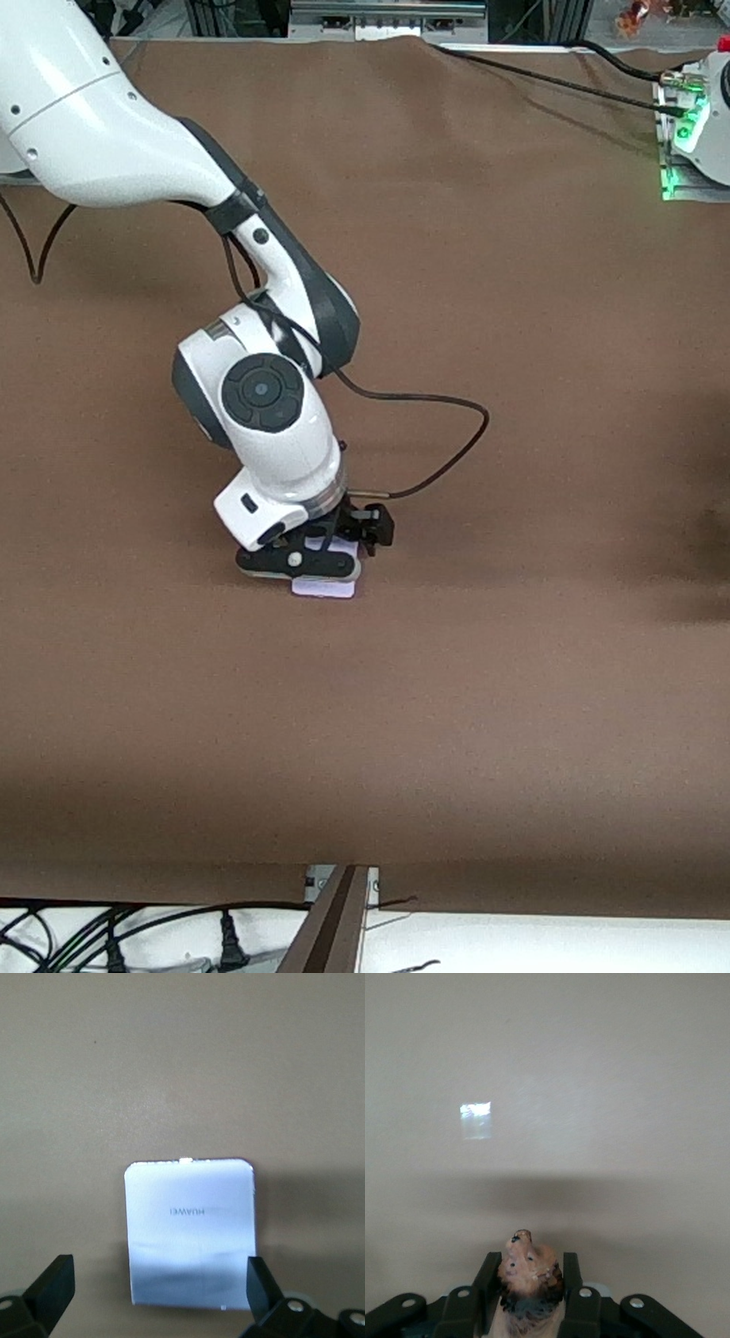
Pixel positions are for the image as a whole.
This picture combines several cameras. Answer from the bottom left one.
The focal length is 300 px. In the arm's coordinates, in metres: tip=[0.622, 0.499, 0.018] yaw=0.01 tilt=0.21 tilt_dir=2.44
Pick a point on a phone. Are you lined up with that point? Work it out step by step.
Phone: pixel (190, 1231)
Going straight down, the gripper lands at: (164, 1261)
Gap right in the image ≈ 0.014 m
Gap up in the image ≈ 0.017 m
Image right, in the arm's axes = (cos(yaw), sin(yaw)) = (cos(0.01), sin(0.01)) = (1.000, 0.010)
Image up, in the arm's axes = (-sin(yaw), cos(yaw)) = (-0.010, 1.000)
Move = gap right × image right + gap up × image up = 0.014 × (1.000, 0.010) + 0.017 × (-0.010, 1.000) = (0.014, 0.017) m
Goal = tip + move = (0.622, 0.499) + (0.014, 0.017) = (0.636, 0.516) m
Distance to move = √(0.014² + 0.017²) = 0.022 m
Lined up (within 0.02 m)? 0.022 ≥ 0.02, so no
